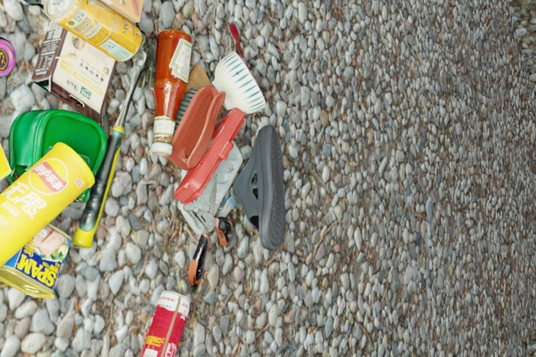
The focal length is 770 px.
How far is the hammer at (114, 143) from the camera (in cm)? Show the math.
Edges: (151, 38), (80, 247)
Real size across the view ≈ 33.1 cm
Apparent size = sqrt((151 - 80)^2 + (247 - 38)^2) = 221 px
Depth = focal length * real size / apparent size = 770 * 33.1 / 221 = 115.3 cm
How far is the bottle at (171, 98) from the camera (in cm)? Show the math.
Edges: (174, 29), (168, 156)
Real size across the view ≈ 20.6 cm
Apparent size = sqrt((174 - 168)^2 + (156 - 29)^2) = 127 px
Depth = focal length * real size / apparent size = 770 * 20.6 / 127 = 124.9 cm
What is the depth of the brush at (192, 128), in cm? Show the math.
Edges: (212, 85), (183, 169)
Real size across the view ≈ 14.8 cm
Apparent size = sqrt((212 - 183)^2 + (169 - 85)^2) = 89 px
Depth = focal length * real size / apparent size = 770 * 14.8 / 89 = 128.0 cm
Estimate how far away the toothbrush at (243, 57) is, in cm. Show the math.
Edges: (234, 23), (252, 113)
Real size across the view ≈ 17.8 cm
Apparent size = sqrt((252 - 234)^2 + (113 - 23)^2) = 92 px
Depth = focal length * real size / apparent size = 770 * 17.8 / 92 = 149.0 cm
